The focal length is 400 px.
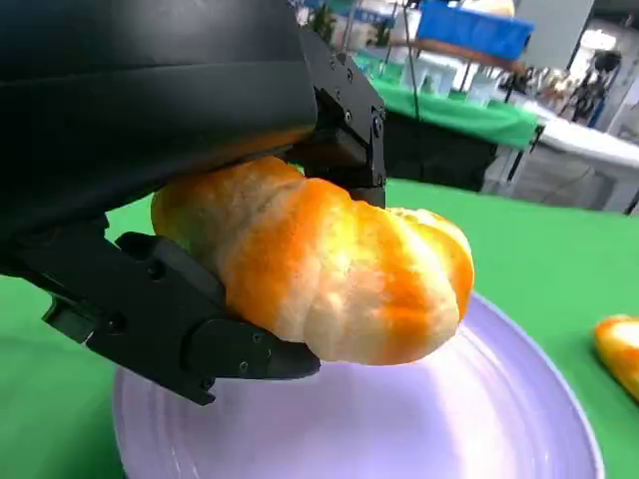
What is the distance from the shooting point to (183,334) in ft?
0.279

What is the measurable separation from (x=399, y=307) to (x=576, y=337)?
22.6 cm

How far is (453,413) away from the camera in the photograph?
0.179m

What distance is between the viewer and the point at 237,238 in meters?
0.094

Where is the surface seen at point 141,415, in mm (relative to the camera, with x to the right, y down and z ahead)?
(-61, 59, 130)

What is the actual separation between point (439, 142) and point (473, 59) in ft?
0.650

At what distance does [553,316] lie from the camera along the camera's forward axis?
280 millimetres

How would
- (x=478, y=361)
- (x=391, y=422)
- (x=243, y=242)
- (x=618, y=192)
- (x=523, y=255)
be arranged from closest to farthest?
(x=243, y=242), (x=391, y=422), (x=478, y=361), (x=523, y=255), (x=618, y=192)

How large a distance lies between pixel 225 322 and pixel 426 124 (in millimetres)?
789

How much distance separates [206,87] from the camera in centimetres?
6.6

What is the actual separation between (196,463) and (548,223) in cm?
46.9

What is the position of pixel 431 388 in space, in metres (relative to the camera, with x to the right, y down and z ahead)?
(0.052, 0.072, 0.190)

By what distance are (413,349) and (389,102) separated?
29.25 inches

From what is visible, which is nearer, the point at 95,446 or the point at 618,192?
the point at 95,446

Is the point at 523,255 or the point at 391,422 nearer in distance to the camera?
the point at 391,422

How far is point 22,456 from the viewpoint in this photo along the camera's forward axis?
13.2cm

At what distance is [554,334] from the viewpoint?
259mm

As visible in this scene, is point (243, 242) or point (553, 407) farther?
point (553, 407)

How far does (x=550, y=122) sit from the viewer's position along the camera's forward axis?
1.144 metres

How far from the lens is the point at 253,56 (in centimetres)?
7.3

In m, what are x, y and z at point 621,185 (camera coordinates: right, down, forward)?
(0.753, -0.143, 0.987)

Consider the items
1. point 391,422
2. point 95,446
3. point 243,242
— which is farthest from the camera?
point 391,422

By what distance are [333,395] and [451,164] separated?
0.754 meters
